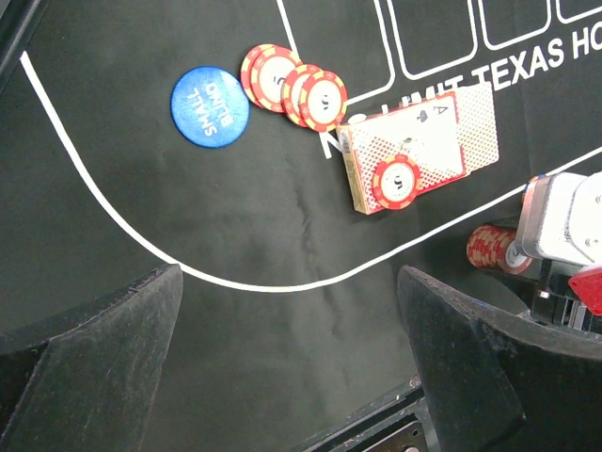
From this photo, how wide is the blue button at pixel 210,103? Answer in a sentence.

In reality, the blue button at pixel 210,103 is 1.9 inches wide.

